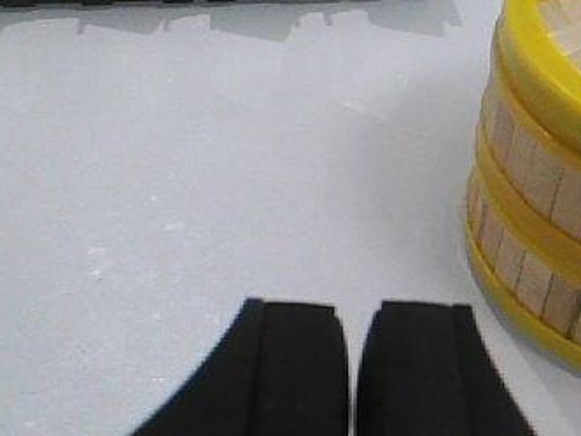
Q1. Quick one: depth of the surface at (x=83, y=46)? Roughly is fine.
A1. 630 mm

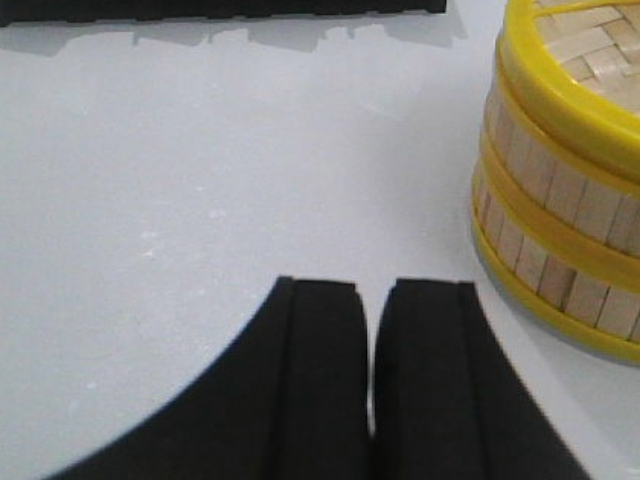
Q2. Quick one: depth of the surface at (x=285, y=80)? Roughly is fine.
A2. 599 mm

